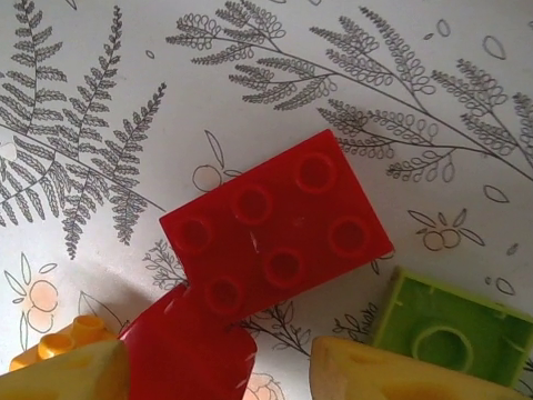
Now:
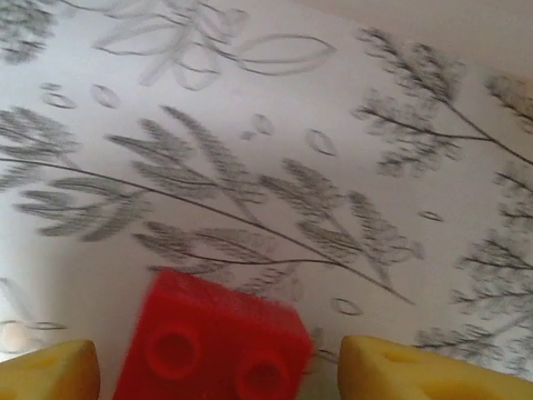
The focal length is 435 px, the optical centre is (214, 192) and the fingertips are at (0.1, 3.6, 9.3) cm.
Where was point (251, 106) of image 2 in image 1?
[435, 11]
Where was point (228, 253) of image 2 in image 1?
[393, 133]
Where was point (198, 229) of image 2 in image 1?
[371, 109]
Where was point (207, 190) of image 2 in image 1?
[384, 78]
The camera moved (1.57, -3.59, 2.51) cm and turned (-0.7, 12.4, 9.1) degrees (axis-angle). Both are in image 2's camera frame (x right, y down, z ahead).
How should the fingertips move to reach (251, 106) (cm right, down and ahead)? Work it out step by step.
Same point in image 1: (435, 11)
Lens distortion: small
Corrected for the turn = (435, 11) rotated by (0.7, -12.4, -9.1) degrees = (299, -5)
Disparity in y = -5 − 106 = -111 px
Pixels from centre = -5 − 192 = -197 px
Depth = (focal length × move down − pixels from centre × move ahead) ÷ disparity = (435 × (-3.59) − (-197) × 2.51) ÷ (-111) = (-1561.65 − (-494.47)) ÷ (-111) = -1067.18 ÷ (-111) = 9.6 cm
Right of the camera = (x − centre x) × depth ÷ focal length = (251 − 214) × 9.6 ÷ 435 = 0.8 cm
Down from the camera = (y − centre y) × depth ÷ focal length = (106 − 192) × 9.6 ÷ 435 = -1.9 cm
Offset = (right, down, depth) − fingertips = (0.8, -1.9, 9.6) − (0.1, 3.6, 9.3) = (0.7, -5.5, 0.3) cm
Between the fingers? no
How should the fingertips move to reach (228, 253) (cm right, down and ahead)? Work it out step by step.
Same point in image 1: (393, 133)
Lens distortion: small
Corrected for the turn = (393, 133) rotated by (0.7, -12.4, -9.1) degrees = (280, 112)
Disparity in y = 112 − 253 = -141 px
Pixels from centre = 112 − 192 = -80 px
Depth = (focal length × move down − pixels from centre × move ahead) ÷ disparity = (435 × (-3.59) − (-80) × 2.51) ÷ (-141) = (-1561.65 − (-200.8)) ÷ (-141) = -1360.85 ÷ (-141) = 9.7 cm
Right of the camera = (x − centre x) × depth ÷ focal length = (228 − 214) × 9.7 ÷ 435 = 0.3 cm
Down from the camera = (y − centre y) × depth ÷ focal length = (253 − 192) × 9.7 ÷ 435 = 1.4 cm
Offset = (right, down, depth) − fingertips = (0.3, 1.4, 9.7) − (0.1, 3.6, 9.3) = (0.2, -2.2, 0.4) cm
Between the fingers? no
